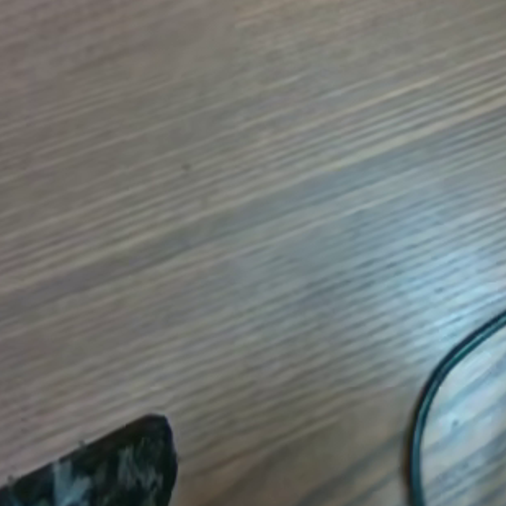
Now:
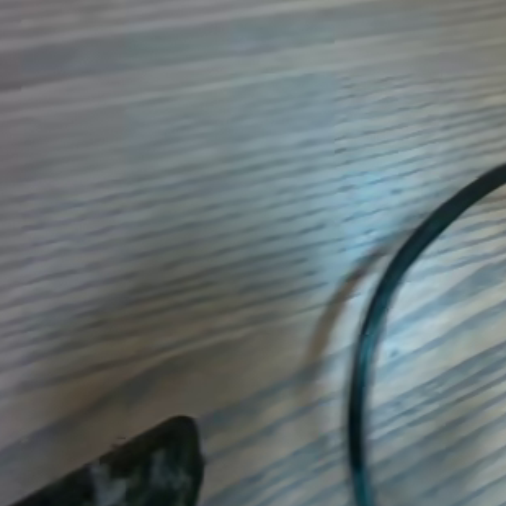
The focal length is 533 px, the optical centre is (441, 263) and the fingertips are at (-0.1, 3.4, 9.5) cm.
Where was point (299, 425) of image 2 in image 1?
[387, 489]
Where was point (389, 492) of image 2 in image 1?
out of view
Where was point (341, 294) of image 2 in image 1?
[408, 378]
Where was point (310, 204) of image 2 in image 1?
[374, 311]
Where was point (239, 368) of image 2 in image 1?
[334, 447]
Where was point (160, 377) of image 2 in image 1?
[278, 462]
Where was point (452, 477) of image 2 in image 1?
out of view
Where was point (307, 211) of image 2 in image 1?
[372, 316]
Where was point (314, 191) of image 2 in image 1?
[375, 300]
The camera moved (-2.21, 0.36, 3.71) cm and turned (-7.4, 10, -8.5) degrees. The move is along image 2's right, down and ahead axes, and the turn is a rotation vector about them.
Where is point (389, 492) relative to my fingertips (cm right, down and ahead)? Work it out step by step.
Same point in image 1: out of view, so can't triangulate
Depth ≈ 16.3 cm
Right of the camera = (x − centre x) × depth / focal length = (389 − 441) × 16.3 / 533 = -1.6 cm
Down from the camera = (y − centre y) × depth / focal length = (492 − 263) × 16.3 / 533 = 7.0 cm
From the fingertips = (right, down, depth) − fingertips = (-1.6, 7.0, 16.3) − (-0.1, 3.4, 9.5) = (-1.5, 3.6, 6.8) cm
Between the fingers? no
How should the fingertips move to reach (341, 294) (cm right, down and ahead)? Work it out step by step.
Same point in image 1: (408, 378)
Lens distortion: small
With the camera's turn undone = (408, 378) rotated by (7.4, -10, 8.5) degrees = (302, 297)
Parallax in x = 302 − 341 = -39 px
Pixels from centre = 302 − 441 = -139 px
Depth = (focal length × move right − pixels from centre × move ahead) / parallax = (533 × (-2.21) − (-139) × 3.71) / (-39) = (-1177.93 − (-515.69)) / (-39) = -662.24 / (-39) = 17.0 cm
Right of the camera = (x − centre x) × depth / focal length = (341 − 441) × 17.0 / 533 = -3.2 cm
Down from the camera = (y − centre y) × depth / focal length = (294 − 263) × 17.0 / 533 = 1.0 cm
From the fingertips = (right, down, depth) − fingertips = (-3.2, 1.0, 17.0) − (-0.1, 3.4, 9.5) = (-3.1, -2.4, 7.5) cm
Between the fingers? no
